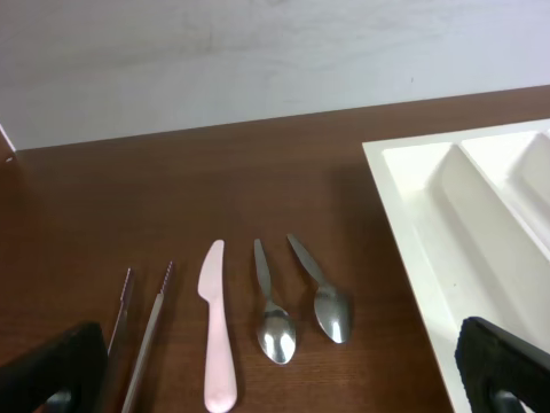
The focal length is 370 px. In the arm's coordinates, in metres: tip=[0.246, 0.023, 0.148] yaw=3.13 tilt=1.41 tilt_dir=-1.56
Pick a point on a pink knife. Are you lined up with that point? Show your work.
Pink knife: at (215, 334)
Where the gripper would land if it went straight down: below the image
Gap right in the image ≈ -0.074 m
Gap up in the image ≈ 0.117 m
Image right, in the arm's axes = (cos(yaw), sin(yaw)) = (cos(3.13), sin(3.13)) = (-1.000, 0.012)
Image up, in the arm's axes = (-sin(yaw), cos(yaw)) = (-0.012, -1.000)
Move = gap right * image right + gap up * image up = -0.074 * (-1.000, 0.012) + 0.117 * (-0.012, -1.000) = (0.073, -0.118) m
New position = tip + move = (0.246, 0.023) + (0.073, -0.118) = (0.319, -0.095) m
Distance to move = sqrt(0.073^2 + (-0.118)^2) = 0.139 m
Lined up (within 0.02 m)? 0.139 >= 0.02, so no
